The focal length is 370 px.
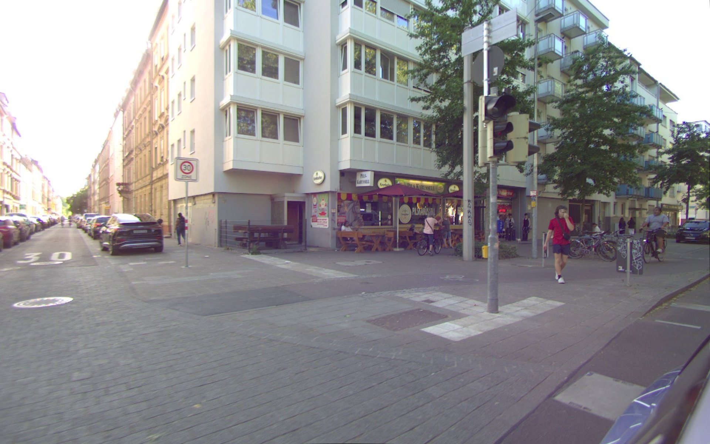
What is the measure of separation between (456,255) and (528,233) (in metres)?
12.9

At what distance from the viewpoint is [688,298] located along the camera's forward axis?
7005 millimetres

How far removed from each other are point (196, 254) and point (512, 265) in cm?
1100

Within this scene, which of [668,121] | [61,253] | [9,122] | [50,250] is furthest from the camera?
[9,122]

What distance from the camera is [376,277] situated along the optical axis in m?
8.77

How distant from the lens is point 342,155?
15987 mm

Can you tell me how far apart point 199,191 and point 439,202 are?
42.1 feet

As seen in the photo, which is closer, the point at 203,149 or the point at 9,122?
the point at 203,149

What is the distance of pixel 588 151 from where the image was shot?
1849cm

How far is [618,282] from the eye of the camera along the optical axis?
8029 mm

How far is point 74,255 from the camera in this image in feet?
44.5

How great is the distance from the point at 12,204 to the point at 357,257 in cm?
6511

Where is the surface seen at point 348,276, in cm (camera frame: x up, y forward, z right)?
(-137, 893, -4)

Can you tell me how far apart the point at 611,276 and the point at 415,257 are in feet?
18.7

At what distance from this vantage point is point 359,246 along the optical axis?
597 inches

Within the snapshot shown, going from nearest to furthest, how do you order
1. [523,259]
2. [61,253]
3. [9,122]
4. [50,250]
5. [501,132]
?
1. [501,132]
2. [523,259]
3. [61,253]
4. [50,250]
5. [9,122]

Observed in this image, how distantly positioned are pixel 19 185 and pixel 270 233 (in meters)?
67.1

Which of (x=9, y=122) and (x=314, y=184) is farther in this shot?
(x=9, y=122)

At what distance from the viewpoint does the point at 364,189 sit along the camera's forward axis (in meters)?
17.3

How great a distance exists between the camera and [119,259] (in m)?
12.3

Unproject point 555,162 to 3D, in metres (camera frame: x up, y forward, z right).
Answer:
(2.85, 19.66, 11.00)

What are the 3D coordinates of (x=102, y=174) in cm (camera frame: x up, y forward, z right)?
(839, 7401, -4987)
